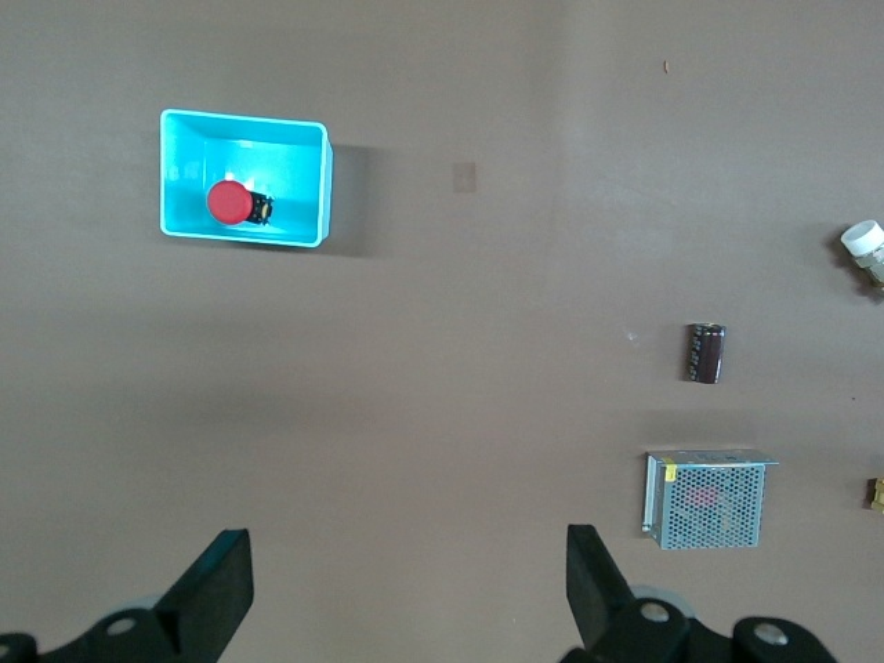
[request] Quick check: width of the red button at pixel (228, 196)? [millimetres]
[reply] 39 millimetres.
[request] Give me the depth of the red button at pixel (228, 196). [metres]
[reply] 0.464 metres.
